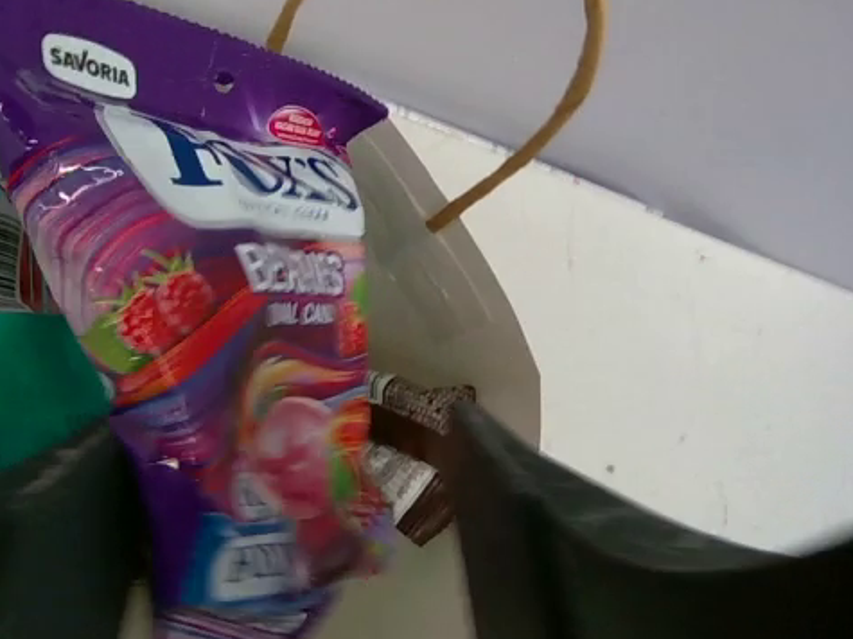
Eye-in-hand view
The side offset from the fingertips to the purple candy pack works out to 0.8 in to the left.
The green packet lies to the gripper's left.
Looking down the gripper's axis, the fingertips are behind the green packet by 1.0 in.
